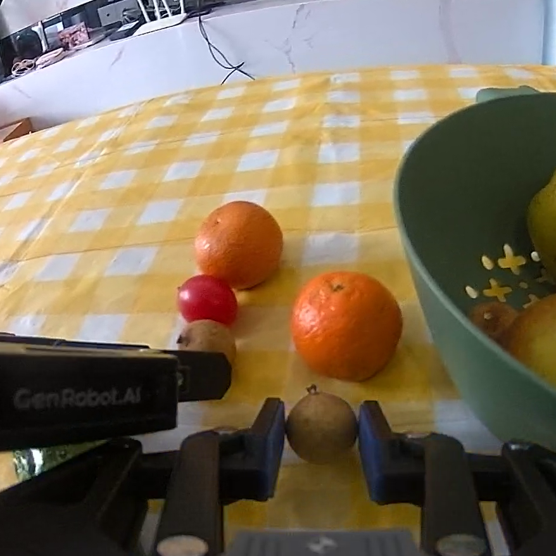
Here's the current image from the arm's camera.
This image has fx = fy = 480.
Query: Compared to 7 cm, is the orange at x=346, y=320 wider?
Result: No.
